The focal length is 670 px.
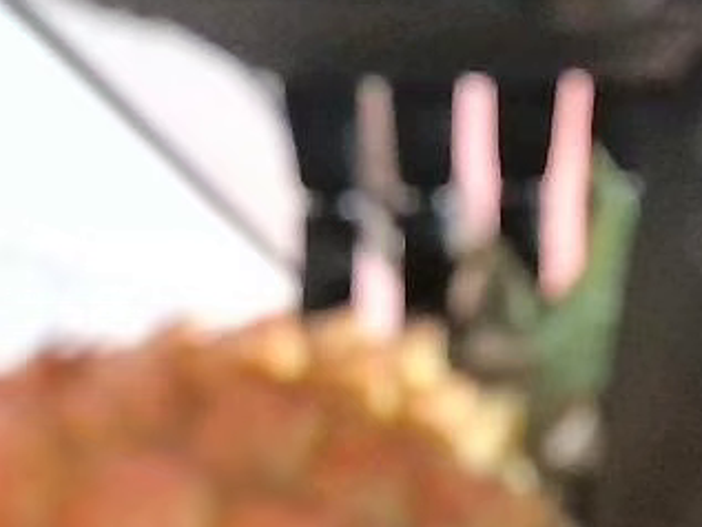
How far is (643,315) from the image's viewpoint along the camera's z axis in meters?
0.062

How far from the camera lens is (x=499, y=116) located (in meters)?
0.130

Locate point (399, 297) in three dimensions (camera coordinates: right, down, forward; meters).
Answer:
(0.011, 0.007, 0.145)

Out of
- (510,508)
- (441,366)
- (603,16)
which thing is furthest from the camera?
(441,366)

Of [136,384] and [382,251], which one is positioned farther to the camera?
[382,251]

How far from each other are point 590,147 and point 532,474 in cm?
7.1

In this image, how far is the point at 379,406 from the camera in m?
0.109

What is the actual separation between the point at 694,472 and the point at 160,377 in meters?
0.074

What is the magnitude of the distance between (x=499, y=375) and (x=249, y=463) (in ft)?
0.211

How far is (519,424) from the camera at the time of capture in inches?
5.49

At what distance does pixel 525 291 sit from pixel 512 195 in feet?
0.068

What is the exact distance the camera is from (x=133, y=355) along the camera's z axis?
4.17 inches

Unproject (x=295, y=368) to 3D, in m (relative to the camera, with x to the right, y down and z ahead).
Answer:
(-0.009, 0.017, 0.112)

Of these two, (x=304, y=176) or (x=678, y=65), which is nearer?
(x=678, y=65)

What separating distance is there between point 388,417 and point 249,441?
0.022m

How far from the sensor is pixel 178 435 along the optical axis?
0.097 m

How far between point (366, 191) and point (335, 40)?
0.253 ft

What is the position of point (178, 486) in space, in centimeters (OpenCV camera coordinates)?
(-2.1, 2.9, 9.1)

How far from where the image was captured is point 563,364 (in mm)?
141

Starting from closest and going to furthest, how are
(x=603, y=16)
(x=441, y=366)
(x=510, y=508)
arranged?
(x=603, y=16), (x=510, y=508), (x=441, y=366)

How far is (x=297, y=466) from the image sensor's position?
9.7cm

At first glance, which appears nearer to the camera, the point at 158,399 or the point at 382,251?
the point at 158,399

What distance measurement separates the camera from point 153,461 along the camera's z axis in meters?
0.092
